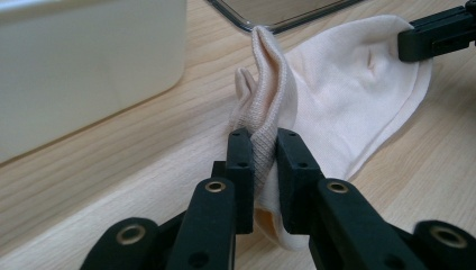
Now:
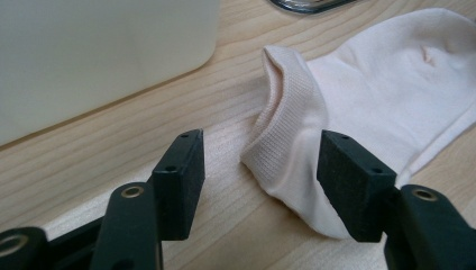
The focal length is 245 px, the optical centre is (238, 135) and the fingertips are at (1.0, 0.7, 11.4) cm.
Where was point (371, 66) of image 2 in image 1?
[317, 78]
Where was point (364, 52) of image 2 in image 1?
[314, 62]
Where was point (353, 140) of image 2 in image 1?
[298, 137]
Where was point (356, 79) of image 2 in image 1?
[302, 92]
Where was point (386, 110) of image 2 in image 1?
[328, 122]
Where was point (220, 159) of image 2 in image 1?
[191, 170]
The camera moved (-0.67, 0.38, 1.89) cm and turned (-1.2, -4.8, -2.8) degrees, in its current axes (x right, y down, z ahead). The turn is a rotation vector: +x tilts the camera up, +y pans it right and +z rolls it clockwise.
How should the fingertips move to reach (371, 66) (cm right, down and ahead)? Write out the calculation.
In image 1: (317, 78)
Lens distortion: small
With the camera's turn undone = (317, 78) rotated by (1.2, 4.8, 2.8) degrees = (344, 75)
Parallax in x = 344 - 371 = -27 px
Pixels from centre = 344 - 238 = 106 px
Depth = (focal length * move right - pixels from centre * move ahead) / parallax = (245 * (-0.67) - 106 * 1.89) / (-27) = (-164.15 - 200.34) / (-27) = -364.49 / (-27) = 13.5 cm
Right of the camera = (x - centre x) * depth / focal length = (371 - 238) * 13.5 / 245 = 7.3 cm
Down from the camera = (y - centre y) * depth / focal length = (66 - 135) * 13.5 / 245 = -3.8 cm
Offset = (right, down, depth) - fingertips = (7.3, -3.8, 13.5) - (1.0, 0.7, 11.4) = (6.3, -4.5, 2.1) cm
If I closed now, would that point be between the fingertips? no
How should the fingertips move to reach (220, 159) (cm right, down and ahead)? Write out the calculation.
In image 1: (191, 170)
Lens distortion: small
With the camera's turn undone = (191, 170) rotated by (1.2, 4.8, 2.8) degrees = (211, 163)
Parallax in x = 211 - 220 = -9 px, too small to triangulate
Estimated depth: about 12.3 cm
Right of the camera = (x - centre x) * depth / focal length = (220 - 238) * 12.3 / 245 = -0.9 cm
Down from the camera = (y - centre y) * depth / focal length = (159 - 135) * 12.3 / 245 = 1.2 cm
Offset = (right, down, depth) - fingertips = (-0.9, 1.2, 12.3) - (1.0, 0.7, 11.4) = (-1.9, 0.5, 0.9) cm
If I closed now, would that point be between the fingertips? maybe
